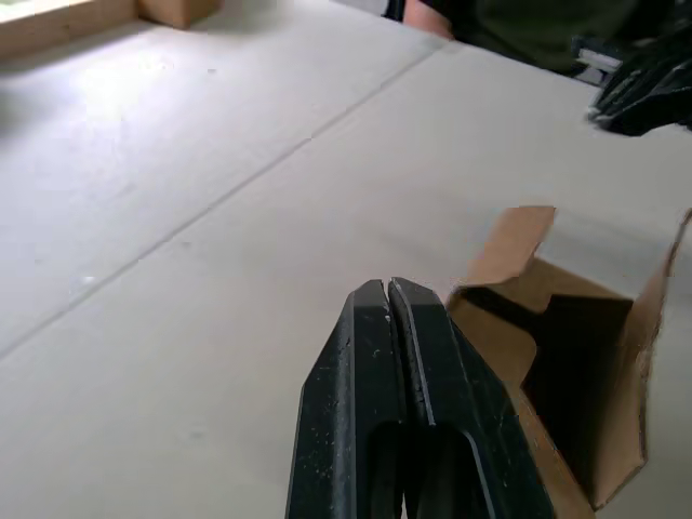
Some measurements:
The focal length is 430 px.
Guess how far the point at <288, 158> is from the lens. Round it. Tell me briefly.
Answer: Estimated at 34 cm.
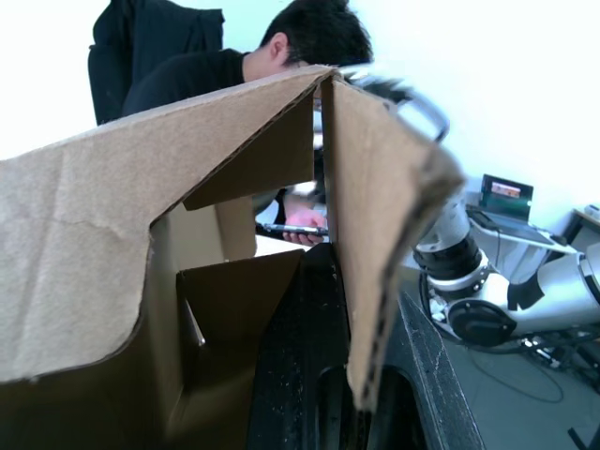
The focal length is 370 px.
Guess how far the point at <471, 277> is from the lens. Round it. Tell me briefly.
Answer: Estimated at 36 cm.
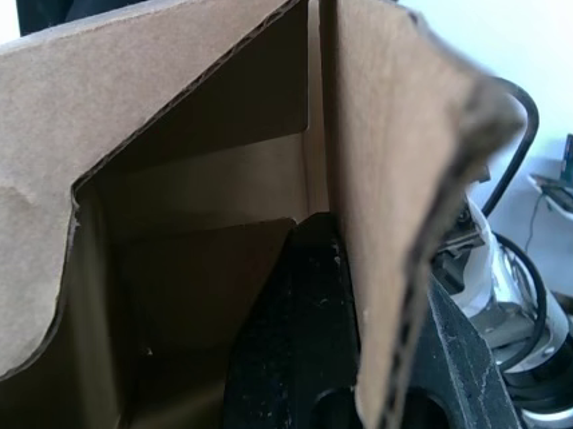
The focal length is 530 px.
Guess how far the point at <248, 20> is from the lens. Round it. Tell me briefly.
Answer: Estimated at 6 cm.
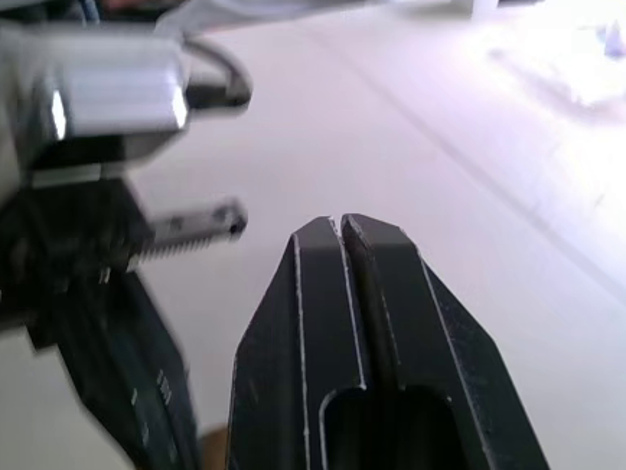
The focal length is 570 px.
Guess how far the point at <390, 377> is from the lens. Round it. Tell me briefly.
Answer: Estimated at 6 cm.
